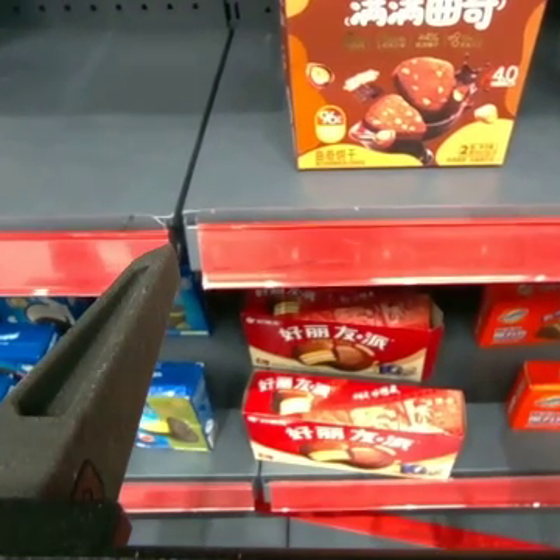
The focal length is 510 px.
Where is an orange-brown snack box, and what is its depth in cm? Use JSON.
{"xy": [413, 78], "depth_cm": 28.7}
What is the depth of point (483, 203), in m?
0.30
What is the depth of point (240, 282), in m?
0.31
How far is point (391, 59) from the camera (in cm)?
27.9
